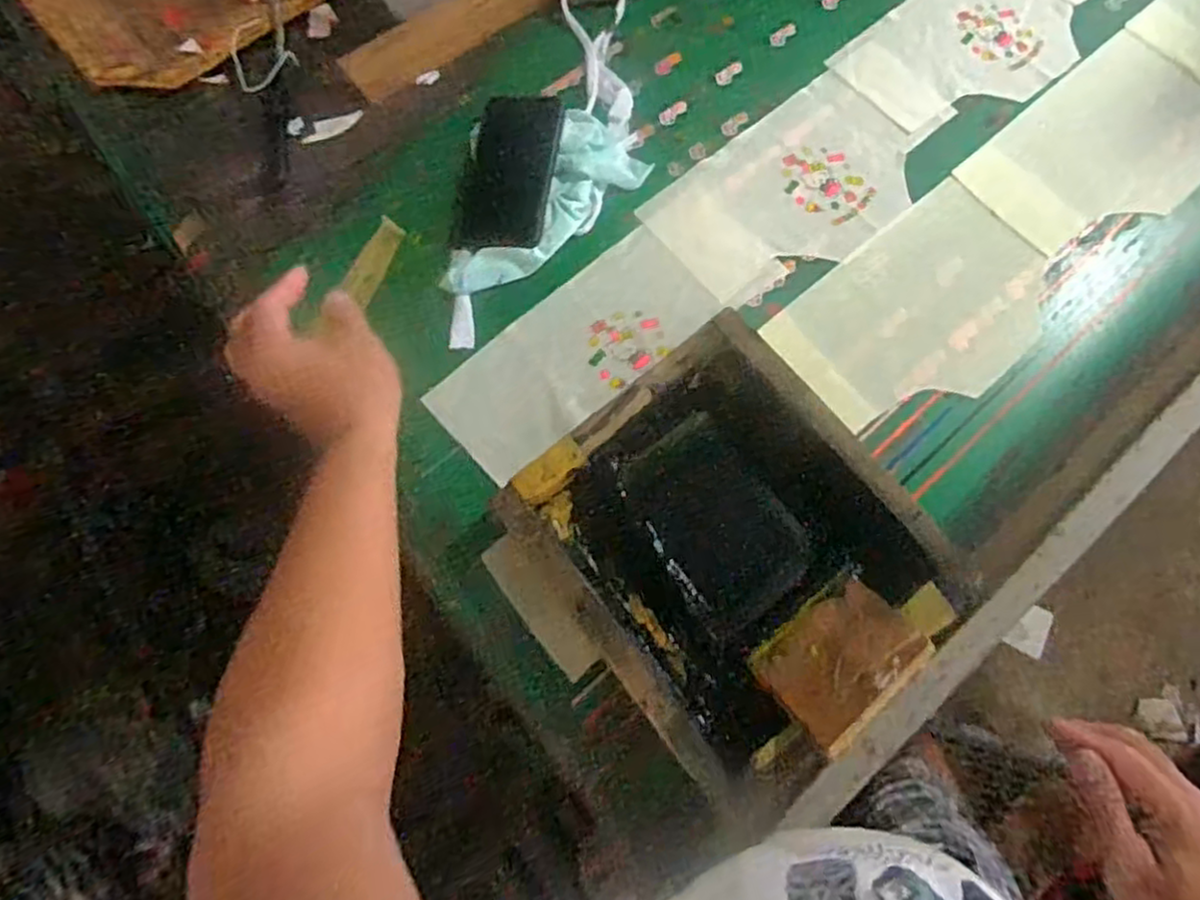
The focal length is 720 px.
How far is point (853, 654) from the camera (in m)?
0.488
